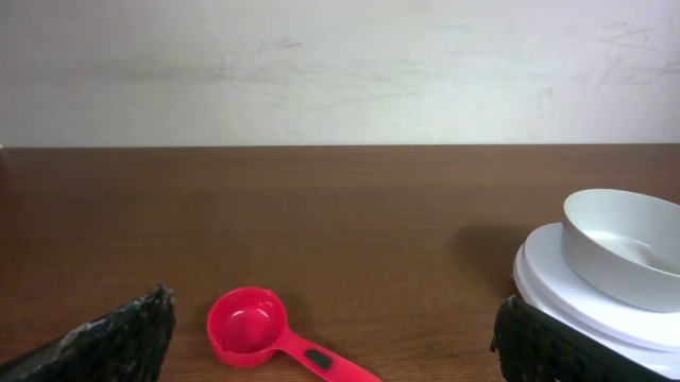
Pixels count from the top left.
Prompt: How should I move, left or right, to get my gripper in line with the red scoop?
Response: left

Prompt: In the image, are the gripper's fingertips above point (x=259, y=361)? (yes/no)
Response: yes

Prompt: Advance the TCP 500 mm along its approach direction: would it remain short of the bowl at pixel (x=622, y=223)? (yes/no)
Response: no

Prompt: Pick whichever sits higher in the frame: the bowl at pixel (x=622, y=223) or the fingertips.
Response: the bowl at pixel (x=622, y=223)

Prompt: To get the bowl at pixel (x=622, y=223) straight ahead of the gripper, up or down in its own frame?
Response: down

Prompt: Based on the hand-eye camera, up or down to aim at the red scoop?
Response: down

